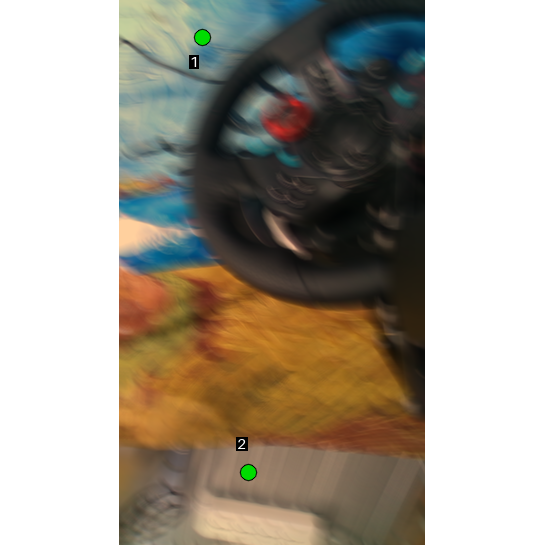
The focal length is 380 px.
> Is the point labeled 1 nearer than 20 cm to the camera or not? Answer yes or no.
no
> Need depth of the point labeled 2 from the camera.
Its depth is about 52.7 cm.
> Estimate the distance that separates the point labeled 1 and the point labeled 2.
Best guess: 53.0 cm.
